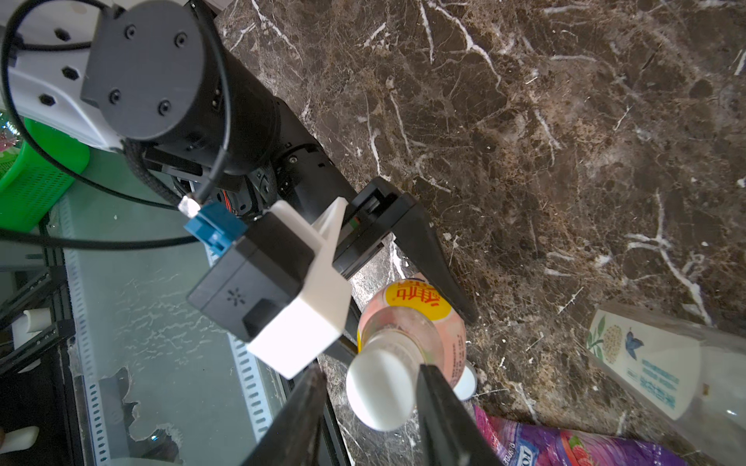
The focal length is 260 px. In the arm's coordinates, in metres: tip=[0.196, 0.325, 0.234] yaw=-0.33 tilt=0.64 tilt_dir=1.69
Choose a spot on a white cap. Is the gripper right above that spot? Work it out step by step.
White cap: pixel (384, 369)
Spot straight below the gripper: (380, 371)
Gap right in the picture: about 0.002 m
Gap up in the picture: about 0.002 m
Picture right, in the arm's axes = (cos(yaw), sin(yaw)) = (cos(-0.33), sin(-0.33)) = (0.946, -0.324)
Picture up, in the arm's axes = (-sin(yaw), cos(yaw)) = (0.324, 0.946)
Move = gap right * picture right + gap up * picture up = 0.002 * (0.946, -0.324) + 0.002 * (0.324, 0.946) = (0.003, 0.001) m
Goal = tip + move = (0.196, 0.325) + (0.003, 0.001) = (0.199, 0.326) m
Distance to move = sqrt(0.003^2 + 0.001^2) = 0.003 m
Lined up (within 0.02 m)? 0.003 < 0.02, so yes
